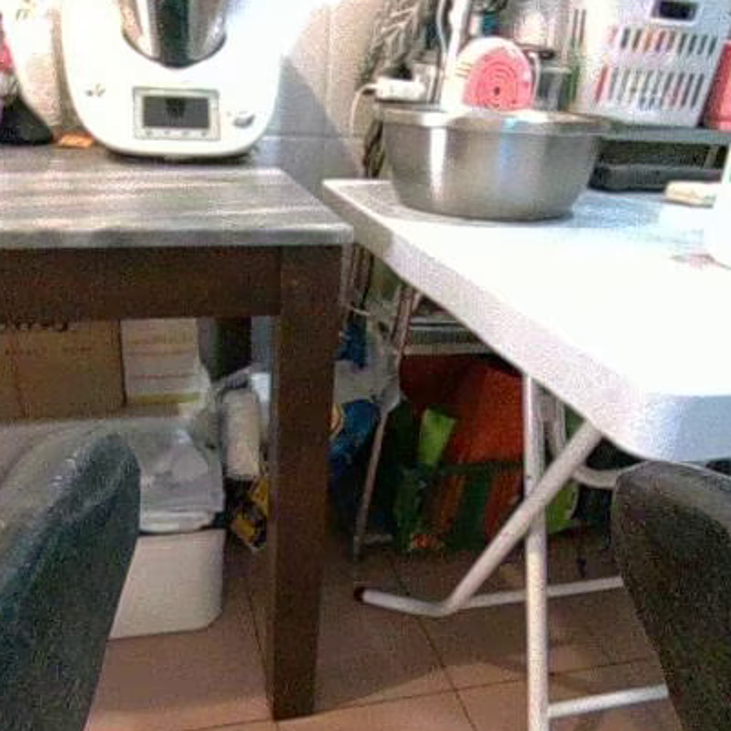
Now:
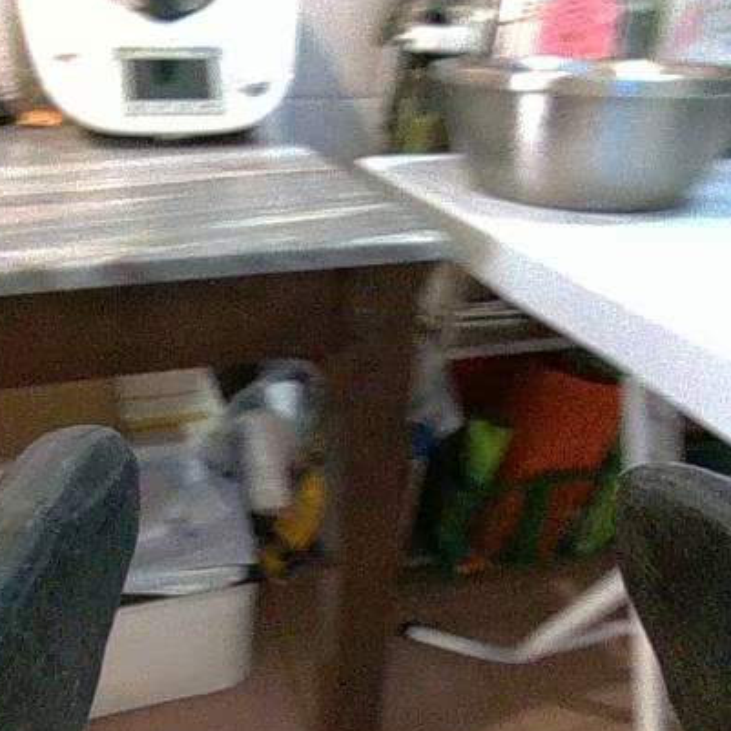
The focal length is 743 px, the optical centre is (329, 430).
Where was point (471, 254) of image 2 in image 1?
[384, 247]
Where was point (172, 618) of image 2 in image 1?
[153, 556]
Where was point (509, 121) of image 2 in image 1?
[420, 149]
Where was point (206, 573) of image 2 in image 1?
[182, 516]
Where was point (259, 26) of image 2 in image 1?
[251, 74]
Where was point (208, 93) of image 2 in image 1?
[207, 125]
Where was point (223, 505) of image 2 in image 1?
[202, 465]
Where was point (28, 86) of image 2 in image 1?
[67, 115]
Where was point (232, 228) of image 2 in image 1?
[198, 215]
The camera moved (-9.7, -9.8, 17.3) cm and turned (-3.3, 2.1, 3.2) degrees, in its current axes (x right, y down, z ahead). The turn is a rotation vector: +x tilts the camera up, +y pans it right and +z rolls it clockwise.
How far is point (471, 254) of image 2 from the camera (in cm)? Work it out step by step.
Match in image 1: (384, 247)
Lens distortion: small
Without the rotation = (384, 247) rotated by (3.3, -2.1, -3.2) degrees = (346, 199)
Shift in x = 346 - 471 = -125 px
Pixels from centre = 346 - 329 = 17 px
Depth = (focal length * move right - pixels from centre * move ahead) / shift = (743 * (-9.7) - 17 * 17.3) / (-125) = (-7207.1 - 294.1) / (-125) = -7501.2 / (-125) = 60.0 cm
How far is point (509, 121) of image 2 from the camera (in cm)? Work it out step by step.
Match in image 1: (420, 149)
Lens distortion: small
Without the rotation = (420, 149) rotated by (3.3, -2.1, -3.2) degrees = (377, 96)
Shift in x = 377 - 509 = -132 px
Pixels from centre = 377 - 329 = 48 px
Depth = (focal length * move right - pixels from centre * move ahead) / shift = (743 * (-9.7) - 48 * 17.3) / (-132) = (-7207.1 - 830.4) / (-132) = -8037.5 / (-132) = 60.9 cm
